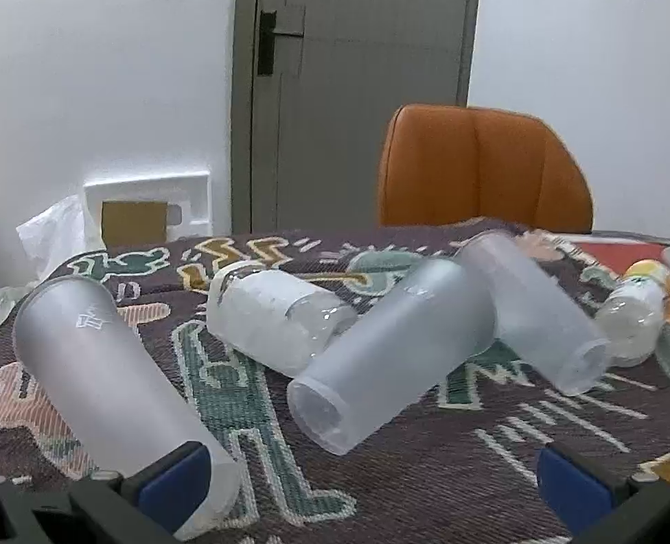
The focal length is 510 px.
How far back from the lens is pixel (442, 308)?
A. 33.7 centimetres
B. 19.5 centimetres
A.
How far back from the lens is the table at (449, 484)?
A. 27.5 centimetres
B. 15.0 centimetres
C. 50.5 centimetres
A.
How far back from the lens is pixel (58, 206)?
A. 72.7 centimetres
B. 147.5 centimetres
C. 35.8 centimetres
B.
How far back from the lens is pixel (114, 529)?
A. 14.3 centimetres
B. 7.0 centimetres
B.
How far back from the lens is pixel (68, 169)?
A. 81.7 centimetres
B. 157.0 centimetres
B.
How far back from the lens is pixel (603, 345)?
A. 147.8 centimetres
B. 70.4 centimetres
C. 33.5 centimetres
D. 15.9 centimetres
C.
